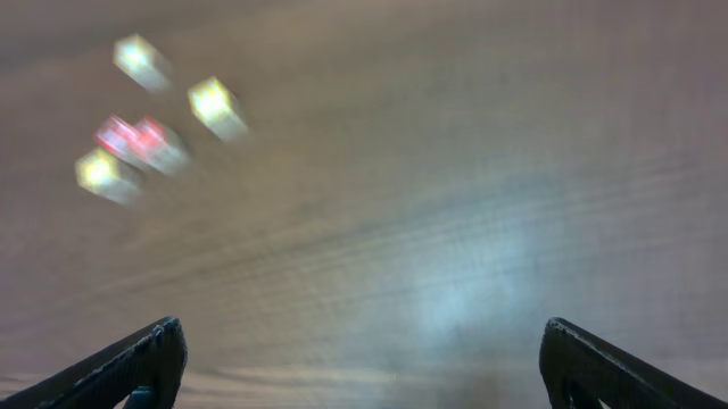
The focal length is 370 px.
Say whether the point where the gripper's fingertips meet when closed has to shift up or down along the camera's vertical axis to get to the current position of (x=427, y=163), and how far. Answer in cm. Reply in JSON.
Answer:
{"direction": "up", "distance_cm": 6.6}

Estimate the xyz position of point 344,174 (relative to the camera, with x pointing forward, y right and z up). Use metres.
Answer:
(0.304, -0.014, 0.023)

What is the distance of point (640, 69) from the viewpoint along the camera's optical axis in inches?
10.46

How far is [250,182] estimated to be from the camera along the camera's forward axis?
32.7 centimetres

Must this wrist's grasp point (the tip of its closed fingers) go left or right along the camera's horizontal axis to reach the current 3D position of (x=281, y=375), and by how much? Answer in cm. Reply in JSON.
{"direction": "left", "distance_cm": 5.7}

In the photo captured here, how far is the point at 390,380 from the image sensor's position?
0.243 m

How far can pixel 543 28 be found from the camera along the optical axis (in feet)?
0.980

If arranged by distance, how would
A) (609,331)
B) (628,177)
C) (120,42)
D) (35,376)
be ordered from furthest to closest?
(120,42)
(35,376)
(628,177)
(609,331)

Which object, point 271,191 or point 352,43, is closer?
point 271,191

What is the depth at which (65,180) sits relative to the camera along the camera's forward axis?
39.5cm

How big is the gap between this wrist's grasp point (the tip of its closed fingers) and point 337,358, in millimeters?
179

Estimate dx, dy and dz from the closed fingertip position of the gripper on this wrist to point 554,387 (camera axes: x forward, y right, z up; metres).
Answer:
(-0.006, 0.047, -0.010)

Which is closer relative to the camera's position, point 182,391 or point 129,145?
point 182,391

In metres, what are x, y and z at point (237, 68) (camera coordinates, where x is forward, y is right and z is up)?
(0.380, -0.128, 0.139)

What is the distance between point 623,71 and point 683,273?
0.148 m

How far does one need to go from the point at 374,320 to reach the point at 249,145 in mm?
195

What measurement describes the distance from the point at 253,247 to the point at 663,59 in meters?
0.340

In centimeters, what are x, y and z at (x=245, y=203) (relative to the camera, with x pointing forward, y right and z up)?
(32.1, -10.0, -0.1)

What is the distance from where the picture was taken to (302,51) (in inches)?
14.31

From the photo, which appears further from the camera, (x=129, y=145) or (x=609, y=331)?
(x=129, y=145)

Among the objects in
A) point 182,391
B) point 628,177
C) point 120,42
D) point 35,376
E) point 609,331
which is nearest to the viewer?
point 609,331

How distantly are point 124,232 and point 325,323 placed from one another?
0.730 feet

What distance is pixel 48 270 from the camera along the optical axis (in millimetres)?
357

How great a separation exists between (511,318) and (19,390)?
0.412 m

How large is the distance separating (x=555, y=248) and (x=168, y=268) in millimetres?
307

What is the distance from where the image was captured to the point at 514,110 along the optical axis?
0.924 feet

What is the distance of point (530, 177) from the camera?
26.2cm
